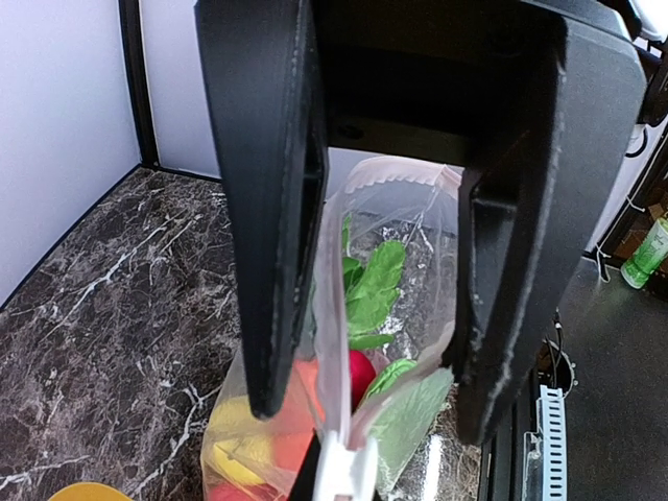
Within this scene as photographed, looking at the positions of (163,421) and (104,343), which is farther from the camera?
(104,343)

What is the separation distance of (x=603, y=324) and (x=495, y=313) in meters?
0.63

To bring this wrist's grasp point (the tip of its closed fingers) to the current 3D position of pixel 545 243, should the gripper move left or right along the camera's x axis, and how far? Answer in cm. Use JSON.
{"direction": "right", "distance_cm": 3.2}

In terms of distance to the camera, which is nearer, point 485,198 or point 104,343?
point 485,198

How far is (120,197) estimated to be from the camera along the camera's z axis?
1.996 feet

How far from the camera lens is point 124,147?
0.66 m

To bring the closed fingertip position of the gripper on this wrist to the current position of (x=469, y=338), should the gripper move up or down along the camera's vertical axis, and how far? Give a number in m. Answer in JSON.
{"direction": "up", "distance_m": 0.035}

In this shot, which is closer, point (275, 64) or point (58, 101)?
point (275, 64)

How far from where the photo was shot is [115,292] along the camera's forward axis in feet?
1.50

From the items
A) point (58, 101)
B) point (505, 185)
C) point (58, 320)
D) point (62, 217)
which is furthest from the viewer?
point (62, 217)

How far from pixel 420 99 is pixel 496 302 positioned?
0.170 feet

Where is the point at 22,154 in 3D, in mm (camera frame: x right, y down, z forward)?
(-481, -154, 411)

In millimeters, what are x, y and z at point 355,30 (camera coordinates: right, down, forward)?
(6, -43, 60)

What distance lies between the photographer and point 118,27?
0.52 m

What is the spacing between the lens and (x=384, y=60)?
0.226ft

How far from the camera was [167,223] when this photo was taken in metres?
0.57

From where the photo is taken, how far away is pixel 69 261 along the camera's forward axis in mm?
484

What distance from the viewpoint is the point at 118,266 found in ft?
1.61

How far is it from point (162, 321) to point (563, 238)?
0.47 m

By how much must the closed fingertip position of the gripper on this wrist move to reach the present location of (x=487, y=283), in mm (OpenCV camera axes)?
(36, -47, -14)

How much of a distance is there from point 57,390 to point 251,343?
456 mm

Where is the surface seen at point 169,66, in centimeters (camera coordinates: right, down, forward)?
(-30.5, -36.4, 59.2)

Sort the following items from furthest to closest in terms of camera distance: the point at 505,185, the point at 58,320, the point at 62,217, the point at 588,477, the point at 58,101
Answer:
the point at 62,217, the point at 58,101, the point at 58,320, the point at 588,477, the point at 505,185

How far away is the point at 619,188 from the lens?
0.52m

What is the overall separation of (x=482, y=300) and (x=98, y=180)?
0.74 metres

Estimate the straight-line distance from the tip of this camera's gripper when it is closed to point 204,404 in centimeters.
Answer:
32.9

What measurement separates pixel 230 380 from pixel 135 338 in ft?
0.49
